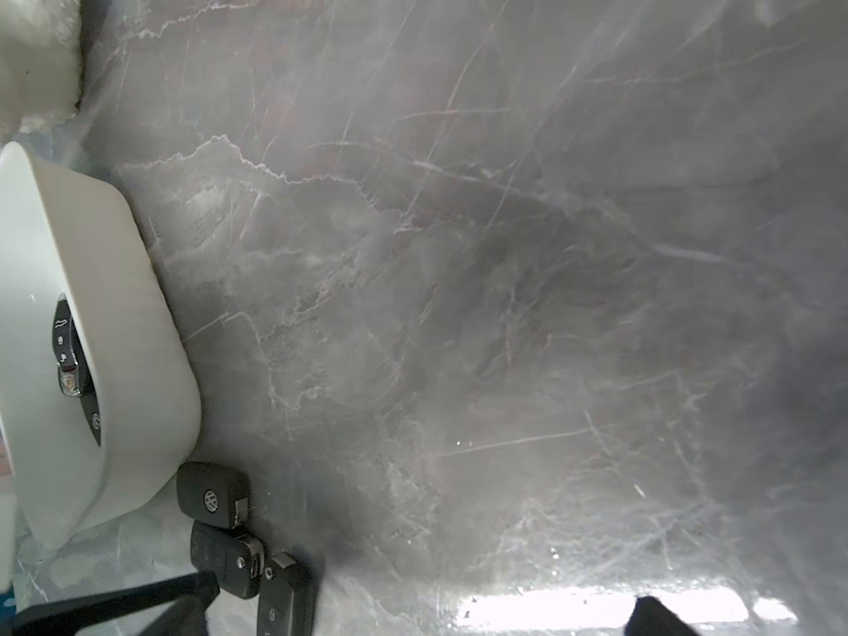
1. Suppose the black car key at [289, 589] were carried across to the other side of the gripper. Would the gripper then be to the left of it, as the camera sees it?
Yes
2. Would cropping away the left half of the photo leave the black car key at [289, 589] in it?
No
